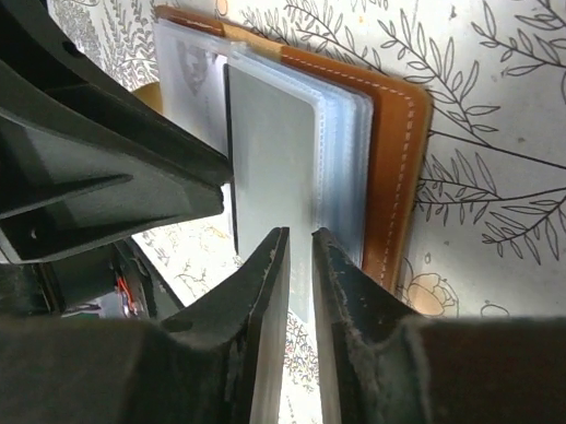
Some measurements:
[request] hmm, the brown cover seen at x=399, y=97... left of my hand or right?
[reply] right
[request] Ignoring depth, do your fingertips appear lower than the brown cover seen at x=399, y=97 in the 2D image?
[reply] yes
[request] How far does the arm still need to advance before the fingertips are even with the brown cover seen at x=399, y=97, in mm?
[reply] around 10 mm
